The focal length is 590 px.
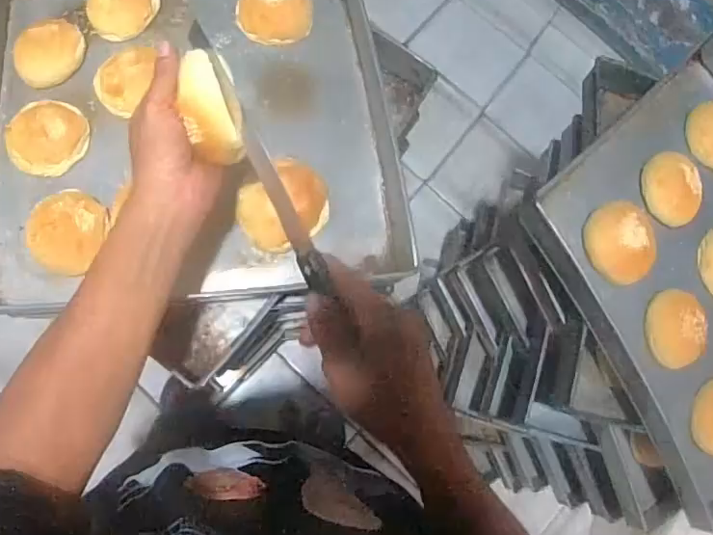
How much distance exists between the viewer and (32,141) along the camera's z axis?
551 mm

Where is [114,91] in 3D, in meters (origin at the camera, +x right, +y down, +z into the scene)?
(-0.254, -0.191, 0.578)

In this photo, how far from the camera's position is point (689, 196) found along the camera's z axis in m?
0.637

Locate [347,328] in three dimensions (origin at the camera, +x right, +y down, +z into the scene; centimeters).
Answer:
(-0.6, 4.2, 41.1)

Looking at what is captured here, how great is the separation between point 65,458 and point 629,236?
580mm

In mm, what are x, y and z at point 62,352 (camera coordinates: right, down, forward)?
(-200, 62, 370)

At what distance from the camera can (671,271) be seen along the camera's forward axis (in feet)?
2.098

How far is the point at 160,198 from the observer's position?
0.419 m

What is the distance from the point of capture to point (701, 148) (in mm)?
672

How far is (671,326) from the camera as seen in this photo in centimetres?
60.2

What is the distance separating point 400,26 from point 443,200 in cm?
59.0

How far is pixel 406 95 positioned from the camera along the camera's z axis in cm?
71.3

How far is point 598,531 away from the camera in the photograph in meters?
1.410

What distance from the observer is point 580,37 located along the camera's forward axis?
171.9 centimetres

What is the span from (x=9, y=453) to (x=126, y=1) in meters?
0.512
